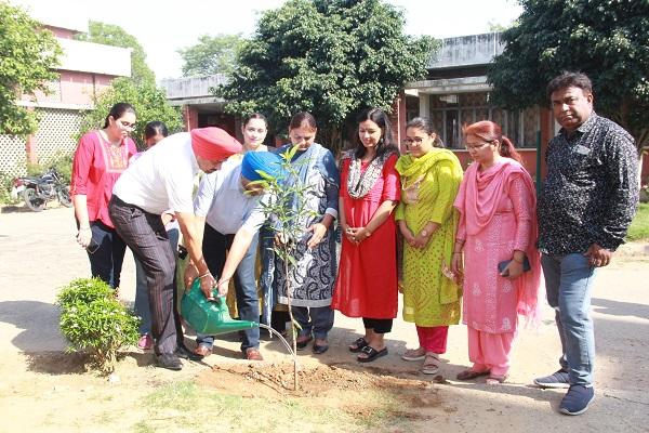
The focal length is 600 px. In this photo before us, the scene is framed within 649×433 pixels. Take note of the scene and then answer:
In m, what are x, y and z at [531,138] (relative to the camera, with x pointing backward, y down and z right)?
(-14.20, -1.84, 4.87)

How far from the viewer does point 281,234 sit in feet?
12.3

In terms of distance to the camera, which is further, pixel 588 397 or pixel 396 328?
pixel 396 328

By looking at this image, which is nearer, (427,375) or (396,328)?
(427,375)

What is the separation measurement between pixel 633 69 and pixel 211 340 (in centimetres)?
877

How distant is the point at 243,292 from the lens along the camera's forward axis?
400 cm

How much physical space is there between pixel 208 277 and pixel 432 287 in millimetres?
1392

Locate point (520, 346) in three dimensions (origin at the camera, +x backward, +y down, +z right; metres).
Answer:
(-4.30, 0.93, 1.40)

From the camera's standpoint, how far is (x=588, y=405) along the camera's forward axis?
3.21 metres

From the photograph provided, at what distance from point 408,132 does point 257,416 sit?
76.2 inches

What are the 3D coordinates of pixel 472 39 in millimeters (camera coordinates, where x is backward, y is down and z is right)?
(-14125, -4133, 3450)

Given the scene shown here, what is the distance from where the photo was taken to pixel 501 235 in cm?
350

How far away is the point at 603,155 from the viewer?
9.91 ft

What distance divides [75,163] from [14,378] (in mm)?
1487

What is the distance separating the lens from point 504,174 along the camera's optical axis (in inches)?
137

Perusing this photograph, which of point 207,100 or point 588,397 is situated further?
point 207,100

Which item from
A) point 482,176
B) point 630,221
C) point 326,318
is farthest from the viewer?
point 326,318

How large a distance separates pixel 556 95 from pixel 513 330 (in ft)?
4.47

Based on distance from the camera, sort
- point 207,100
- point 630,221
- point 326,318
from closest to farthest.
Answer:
1. point 630,221
2. point 326,318
3. point 207,100

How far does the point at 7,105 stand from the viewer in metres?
13.3

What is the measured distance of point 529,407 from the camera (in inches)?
127

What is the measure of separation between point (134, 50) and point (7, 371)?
50557mm

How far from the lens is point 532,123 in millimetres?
14148
